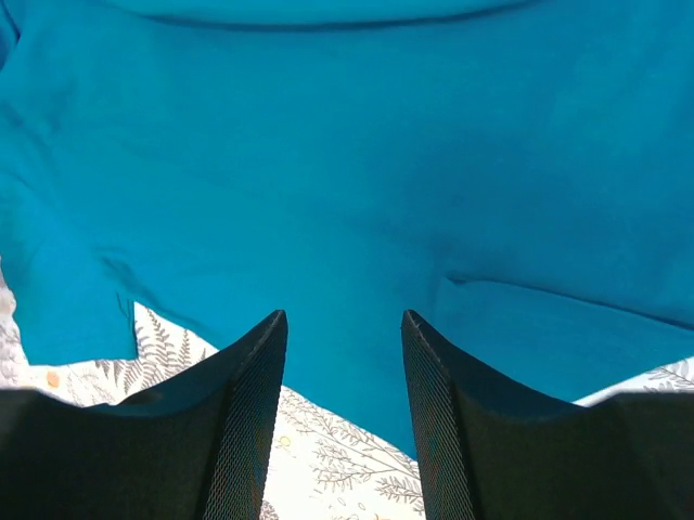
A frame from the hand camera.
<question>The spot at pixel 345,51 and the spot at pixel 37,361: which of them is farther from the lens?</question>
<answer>the spot at pixel 37,361</answer>
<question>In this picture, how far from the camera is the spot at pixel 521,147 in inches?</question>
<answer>8.2 inches</answer>
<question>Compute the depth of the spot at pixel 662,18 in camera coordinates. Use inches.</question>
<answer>6.9 inches</answer>
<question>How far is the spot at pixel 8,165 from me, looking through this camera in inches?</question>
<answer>15.1 inches</answer>
